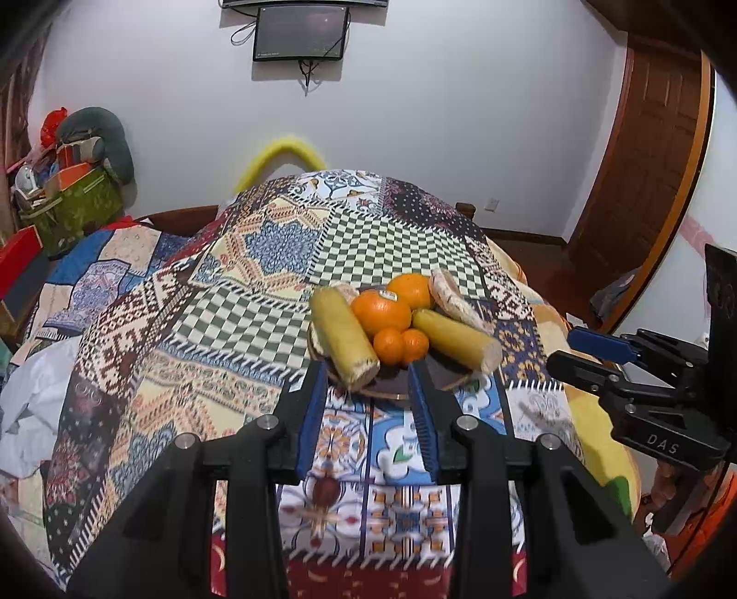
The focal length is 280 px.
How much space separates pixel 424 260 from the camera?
17.79 inches

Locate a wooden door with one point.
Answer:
(645, 161)

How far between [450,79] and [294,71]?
0.752 m

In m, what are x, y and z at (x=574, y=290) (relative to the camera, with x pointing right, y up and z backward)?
(1.392, 0.050, -1.558)

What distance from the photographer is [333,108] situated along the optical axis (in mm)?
1107

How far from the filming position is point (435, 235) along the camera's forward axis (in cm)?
51.6

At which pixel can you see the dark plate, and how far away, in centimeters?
(392, 385), 25.4 centimeters

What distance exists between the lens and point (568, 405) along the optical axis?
0.851 ft

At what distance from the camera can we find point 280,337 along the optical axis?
29.8cm

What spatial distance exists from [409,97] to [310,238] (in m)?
1.135

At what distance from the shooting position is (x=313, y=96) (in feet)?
3.439

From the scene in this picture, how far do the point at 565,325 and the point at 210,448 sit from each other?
1.620 feet

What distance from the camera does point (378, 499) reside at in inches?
7.07

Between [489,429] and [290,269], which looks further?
[290,269]

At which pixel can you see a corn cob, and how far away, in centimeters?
(343,336), 24.0 centimeters

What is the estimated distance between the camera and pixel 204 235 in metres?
0.506

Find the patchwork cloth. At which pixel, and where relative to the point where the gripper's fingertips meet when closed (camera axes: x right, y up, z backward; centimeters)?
(258, 295), offset (-14.3, 3.8, -21.9)

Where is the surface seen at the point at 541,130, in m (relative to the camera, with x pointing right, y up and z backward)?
(1.055, 1.024, -1.282)

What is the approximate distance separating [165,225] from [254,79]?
0.790 metres

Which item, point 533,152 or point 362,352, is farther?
point 533,152

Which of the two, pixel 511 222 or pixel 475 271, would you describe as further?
pixel 511 222
